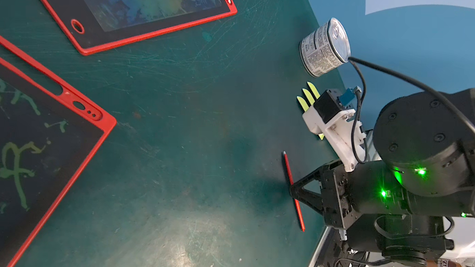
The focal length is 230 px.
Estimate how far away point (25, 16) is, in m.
0.172
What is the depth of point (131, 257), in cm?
19.3
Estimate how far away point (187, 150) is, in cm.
24.2
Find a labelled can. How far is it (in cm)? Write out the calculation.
Position in the image: (323, 46)
Endpoints: (301, 59), (347, 36)
Apparent size = sqrt((347 - 301)^2 + (59 - 36)^2) = 51 px
Physical size ≈ 8.9 cm
Distance = focal length * physical size / apparent size = 230 * 8.9 / 51 = 40.1 cm
